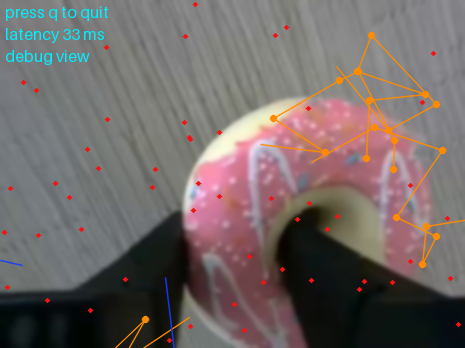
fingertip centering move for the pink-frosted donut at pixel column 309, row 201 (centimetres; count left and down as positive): -1.9, -1.6
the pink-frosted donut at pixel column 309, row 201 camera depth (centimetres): 9.3
